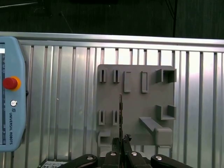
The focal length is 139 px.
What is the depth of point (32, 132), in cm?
37.7
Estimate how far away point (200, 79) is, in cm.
38.3
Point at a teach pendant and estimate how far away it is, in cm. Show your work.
Location: (10, 115)
Edge pixels: (13, 36), (13, 151)
Span in the image = 151 - 36 = 115 px
Physical span ~ 28.8 cm
Distance = focal length * physical span / span in the image = 139 * 28.8 / 115 = 34.8 cm
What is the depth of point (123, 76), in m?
0.374
